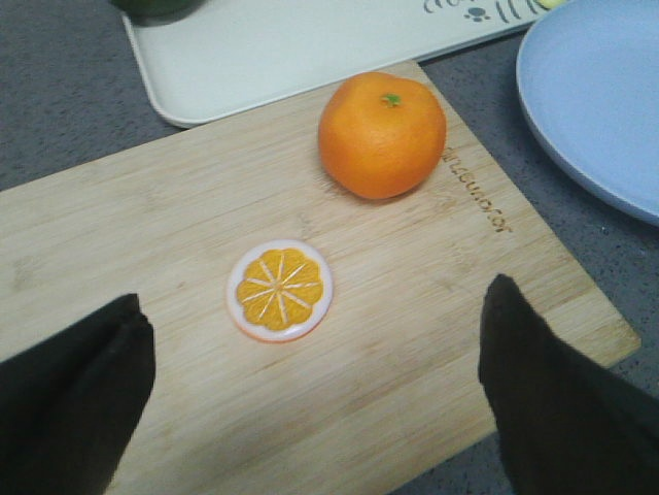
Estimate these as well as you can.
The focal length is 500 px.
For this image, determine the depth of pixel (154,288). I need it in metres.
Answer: The depth is 0.272 metres.
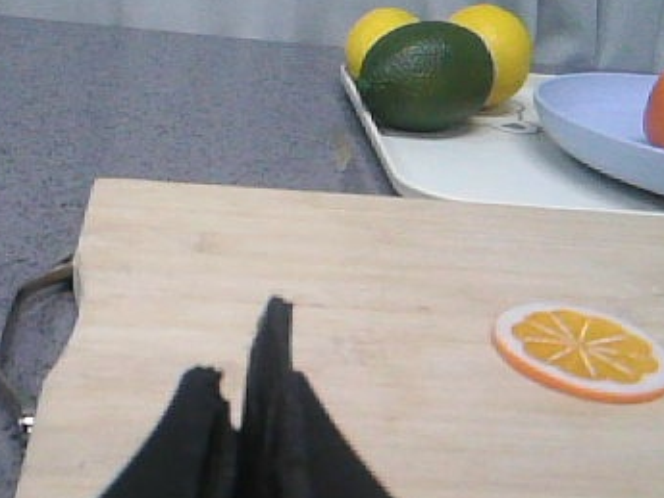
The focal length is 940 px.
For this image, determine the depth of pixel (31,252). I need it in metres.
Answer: The depth is 0.366 metres.
